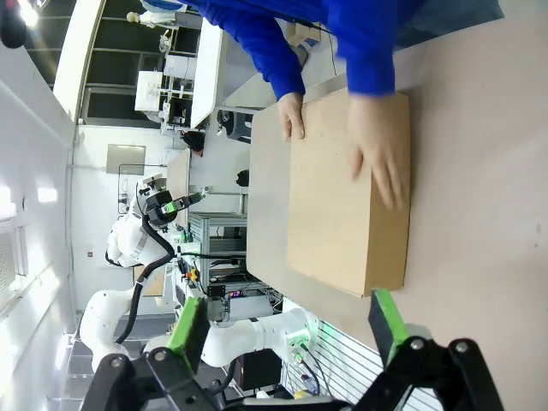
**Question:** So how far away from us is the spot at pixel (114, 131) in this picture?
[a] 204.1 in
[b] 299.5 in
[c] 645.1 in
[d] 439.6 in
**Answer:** a

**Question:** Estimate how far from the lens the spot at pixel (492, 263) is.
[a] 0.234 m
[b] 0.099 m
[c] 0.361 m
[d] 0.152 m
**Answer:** c

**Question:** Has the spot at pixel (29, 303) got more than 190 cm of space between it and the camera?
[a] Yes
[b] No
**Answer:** a

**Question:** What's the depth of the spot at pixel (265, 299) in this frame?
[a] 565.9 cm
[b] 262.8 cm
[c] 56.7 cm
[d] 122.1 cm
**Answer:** b

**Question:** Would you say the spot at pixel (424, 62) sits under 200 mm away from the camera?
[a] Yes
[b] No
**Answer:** b

